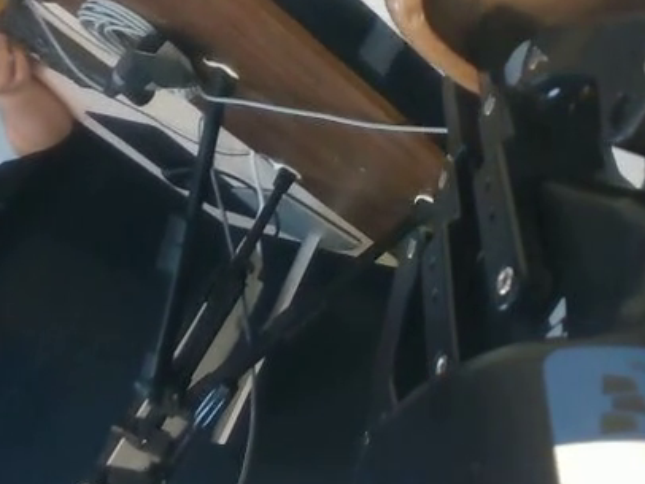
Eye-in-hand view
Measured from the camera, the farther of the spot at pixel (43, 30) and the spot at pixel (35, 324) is the spot at pixel (35, 324).
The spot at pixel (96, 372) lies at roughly 2.64 m from the camera.
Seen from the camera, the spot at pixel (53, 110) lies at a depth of 1.65 m.
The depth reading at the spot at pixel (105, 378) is 2.60 m.
